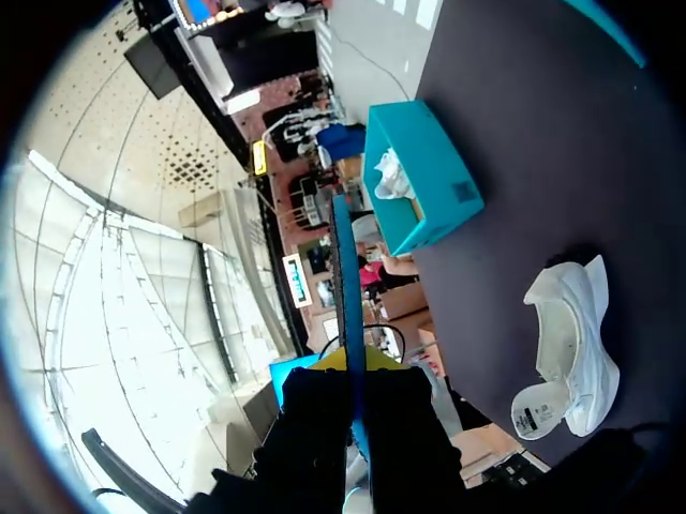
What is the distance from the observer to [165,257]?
4139mm

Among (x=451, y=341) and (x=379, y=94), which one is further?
(x=379, y=94)

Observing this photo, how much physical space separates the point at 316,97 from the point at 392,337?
5.884m

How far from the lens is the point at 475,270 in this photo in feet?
1.634

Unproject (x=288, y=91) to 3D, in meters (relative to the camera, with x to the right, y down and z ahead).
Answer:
(-1.904, -4.741, 4.672)

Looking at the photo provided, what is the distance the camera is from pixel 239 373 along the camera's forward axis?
197.59 inches

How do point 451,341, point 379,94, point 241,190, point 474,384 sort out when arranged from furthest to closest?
point 241,190
point 379,94
point 451,341
point 474,384

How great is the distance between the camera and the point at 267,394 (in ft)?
16.587

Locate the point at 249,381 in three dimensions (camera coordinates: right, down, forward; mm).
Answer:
(-3034, 3298, 5150)

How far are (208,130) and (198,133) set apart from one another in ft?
0.989

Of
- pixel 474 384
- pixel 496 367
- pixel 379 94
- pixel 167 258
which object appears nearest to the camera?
pixel 496 367

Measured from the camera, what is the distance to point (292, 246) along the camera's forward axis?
6.988 metres

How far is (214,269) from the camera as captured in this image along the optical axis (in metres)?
5.474

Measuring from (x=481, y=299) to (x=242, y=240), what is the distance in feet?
21.926

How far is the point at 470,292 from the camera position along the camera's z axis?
55.2 centimetres

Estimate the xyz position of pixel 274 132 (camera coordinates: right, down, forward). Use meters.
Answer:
(-2.030, -3.213, 4.580)

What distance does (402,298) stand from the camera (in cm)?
291.7

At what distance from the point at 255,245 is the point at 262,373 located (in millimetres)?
3943

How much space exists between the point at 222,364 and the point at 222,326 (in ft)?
3.559

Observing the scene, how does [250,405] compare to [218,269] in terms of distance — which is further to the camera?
[218,269]

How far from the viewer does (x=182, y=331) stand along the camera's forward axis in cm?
389.1

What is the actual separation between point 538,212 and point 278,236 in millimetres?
7390

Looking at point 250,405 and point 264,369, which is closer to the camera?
point 250,405
